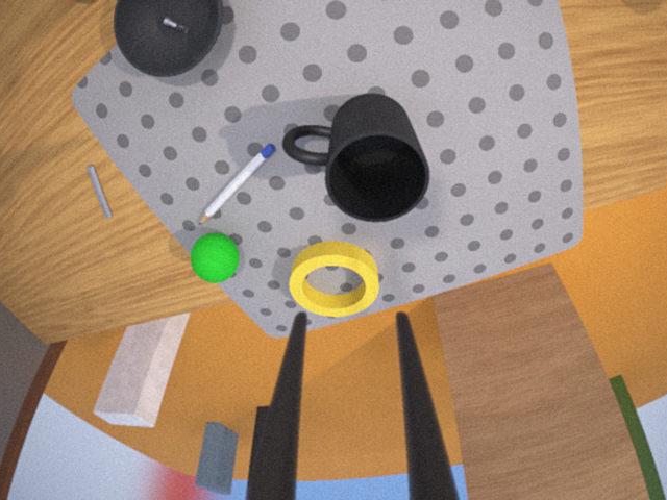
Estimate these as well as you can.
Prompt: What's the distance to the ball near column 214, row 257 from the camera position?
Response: 355 mm.

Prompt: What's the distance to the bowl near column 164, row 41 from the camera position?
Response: 247 mm.

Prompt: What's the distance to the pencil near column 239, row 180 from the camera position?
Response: 339 mm.

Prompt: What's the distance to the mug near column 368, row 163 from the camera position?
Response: 327 mm.

